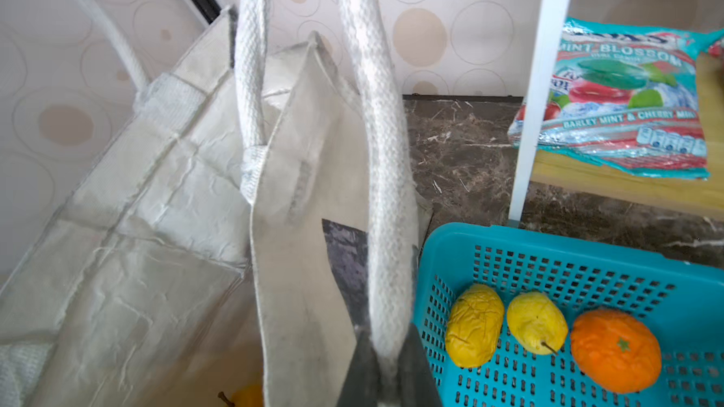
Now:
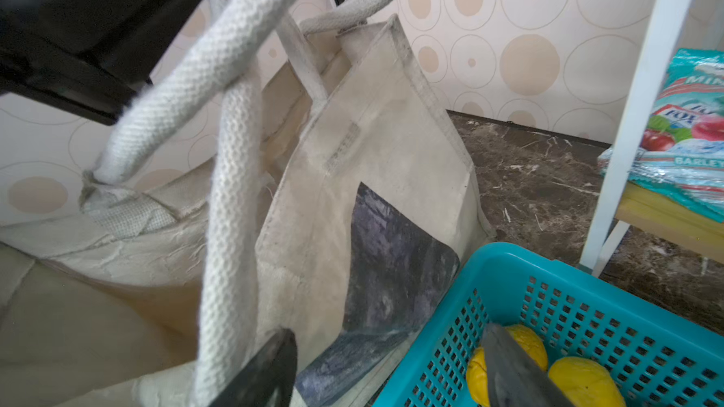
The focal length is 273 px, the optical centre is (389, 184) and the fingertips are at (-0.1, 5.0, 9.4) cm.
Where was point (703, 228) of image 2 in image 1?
[590, 172]
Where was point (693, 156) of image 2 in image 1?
[574, 118]
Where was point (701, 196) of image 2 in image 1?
[585, 150]
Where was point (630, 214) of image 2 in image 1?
[541, 175]
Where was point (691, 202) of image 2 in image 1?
[579, 155]
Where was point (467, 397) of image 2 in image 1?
[451, 364]
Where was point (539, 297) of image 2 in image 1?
[486, 258]
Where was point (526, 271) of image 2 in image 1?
[472, 242]
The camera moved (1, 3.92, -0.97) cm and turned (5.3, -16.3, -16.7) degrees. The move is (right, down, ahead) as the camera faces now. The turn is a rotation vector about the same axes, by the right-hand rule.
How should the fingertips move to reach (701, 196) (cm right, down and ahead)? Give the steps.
Same point in image 1: (585, 150)
Lens distortion: small
Corrected for the turn = (585, 150) rotated by (-5.3, 16.3, 16.7) degrees = (736, 259)
Parallax in y = 259 - 196 = 63 px
Pixels from centre = 259 - 184 = 75 px
Depth = (focal length × move down - pixels from centre × move ahead) / parallax = (273 × 3.92 - 75 × (-0.97)) / 63 = (1070.16 - (-72.75)) / 63 = 1142.91 / 63 = 18.1 cm
Right of the camera = (x - centre x) × depth / focal length = (701 - 389) × 18.1 / 273 = 20.7 cm
Down from the camera = (y - centre y) × depth / focal length = (196 - 184) × 18.1 / 273 = 0.8 cm
From the fingertips = (right, down, depth) - fingertips = (20.7, 0.8, 18.1) - (-0.1, 5.0, 9.4) = (20.8, -4.2, 8.7) cm
Between the fingers? no
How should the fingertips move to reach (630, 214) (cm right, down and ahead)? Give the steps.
Same point in image 1: (541, 175)
Lens distortion: small
Corrected for the turn = (541, 175) rotated by (-5.3, 16.3, 16.7) degrees = (658, 270)
Parallax in y = 270 - 214 = 56 px
Pixels from centre = 270 - 184 = 86 px
Depth = (focal length × move down - pixels from centre × move ahead) / parallax = (273 × 3.92 - 86 × (-0.97)) / 56 = (1070.16 - (-83.42)) / 56 = 1153.58 / 56 = 20.6 cm
Right of the camera ≈ 18.3 cm
Down from the camera ≈ 2.1 cm
From the fingertips = (right, down, depth) - fingertips = (18.3, 2.1, 20.6) - (-0.1, 5.0, 9.4) = (18.4, -2.9, 11.2) cm
Between the fingers? no
